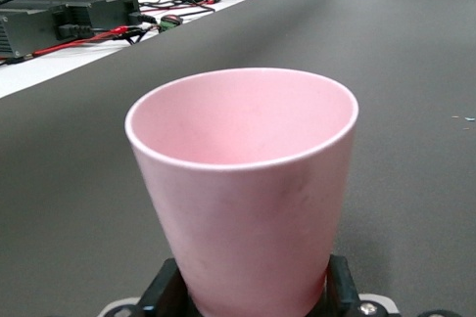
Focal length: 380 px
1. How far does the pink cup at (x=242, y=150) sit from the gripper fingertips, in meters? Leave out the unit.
0.063
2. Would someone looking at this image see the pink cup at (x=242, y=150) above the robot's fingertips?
yes
